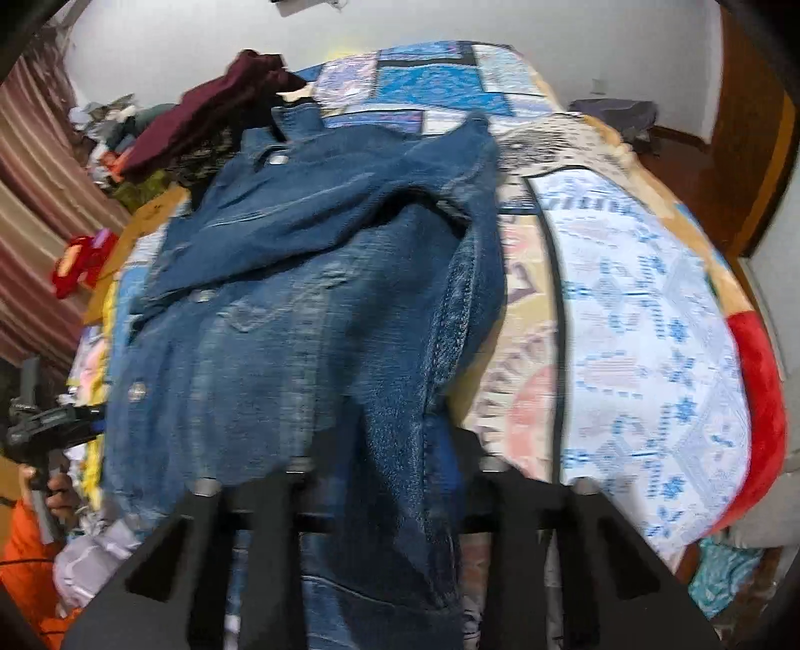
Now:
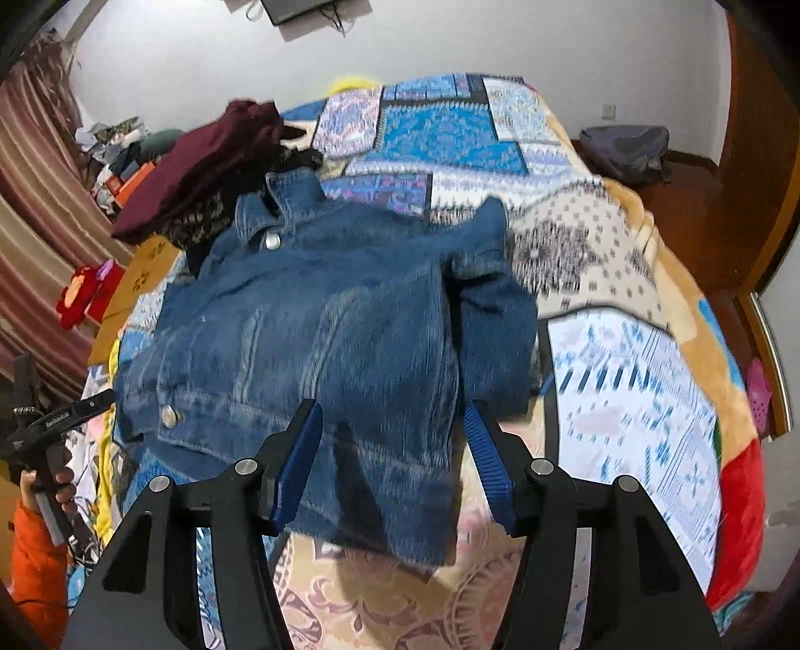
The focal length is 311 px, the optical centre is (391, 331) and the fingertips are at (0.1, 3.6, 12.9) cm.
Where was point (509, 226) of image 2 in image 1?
[496, 140]
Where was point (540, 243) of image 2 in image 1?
[521, 140]
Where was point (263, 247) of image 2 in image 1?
[268, 164]
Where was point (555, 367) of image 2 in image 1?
[539, 198]
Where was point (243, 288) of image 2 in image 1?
[248, 195]
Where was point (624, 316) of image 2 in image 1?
[598, 176]
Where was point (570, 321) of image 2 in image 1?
[550, 176]
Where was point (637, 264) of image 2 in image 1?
[611, 161]
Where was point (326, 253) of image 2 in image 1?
[329, 158]
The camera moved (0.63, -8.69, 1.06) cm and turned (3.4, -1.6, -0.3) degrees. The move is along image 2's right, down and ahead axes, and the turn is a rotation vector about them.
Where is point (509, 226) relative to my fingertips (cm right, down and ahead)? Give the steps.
Match in image 1: (496, 140)
Lens distortion: too large to triangulate
Estimated depth: about 27.9 cm
Right of the camera: about 11.7 cm
Down from the camera: about -10.4 cm
Offset = (right, down, depth) - fingertips = (11.7, -10.4, 27.9) - (0.1, 3.6, 12.9) = (11.6, -14.0, 15.0) cm
Between the fingers? no
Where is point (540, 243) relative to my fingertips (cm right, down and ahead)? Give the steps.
Match in image 1: (521, 140)
Lens distortion: too large to triangulate
Estimated depth: about 21.5 cm
Right of the camera: about 11.6 cm
Down from the camera: about -6.8 cm
Offset = (right, down, depth) - fingertips = (11.6, -6.8, 21.5) - (0.1, 3.6, 12.9) = (11.5, -10.4, 8.6) cm
Between the fingers? no
